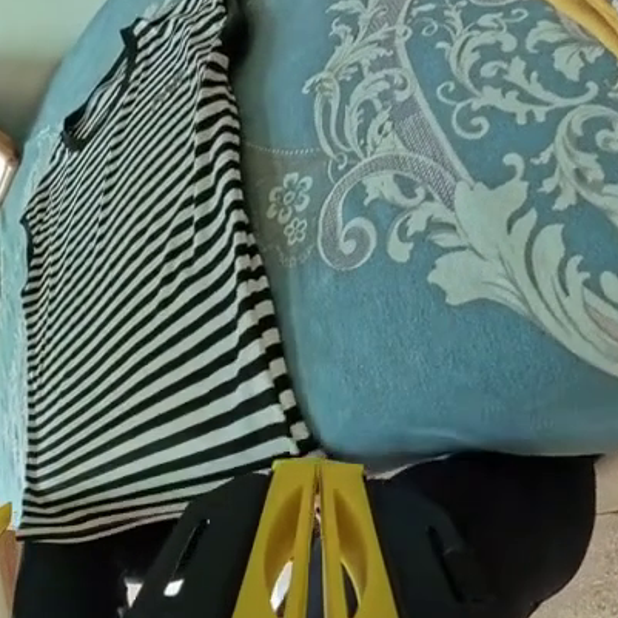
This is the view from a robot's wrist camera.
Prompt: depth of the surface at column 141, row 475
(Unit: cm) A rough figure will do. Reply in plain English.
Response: The surface at column 141, row 475 sits 45 centimetres from the camera.

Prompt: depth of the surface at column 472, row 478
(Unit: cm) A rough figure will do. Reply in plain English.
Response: The surface at column 472, row 478 sits 28 centimetres from the camera.

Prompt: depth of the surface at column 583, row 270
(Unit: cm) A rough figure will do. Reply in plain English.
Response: The surface at column 583, row 270 sits 22 centimetres from the camera.

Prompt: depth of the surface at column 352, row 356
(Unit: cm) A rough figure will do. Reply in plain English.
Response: The surface at column 352, row 356 sits 30 centimetres from the camera.

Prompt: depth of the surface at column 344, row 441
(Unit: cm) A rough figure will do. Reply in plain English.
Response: The surface at column 344, row 441 sits 31 centimetres from the camera.

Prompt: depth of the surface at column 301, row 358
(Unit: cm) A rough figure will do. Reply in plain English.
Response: The surface at column 301, row 358 sits 33 centimetres from the camera.

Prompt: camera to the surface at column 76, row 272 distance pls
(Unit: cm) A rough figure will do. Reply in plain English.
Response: The z-distance from the camera to the surface at column 76, row 272 is 70 centimetres.

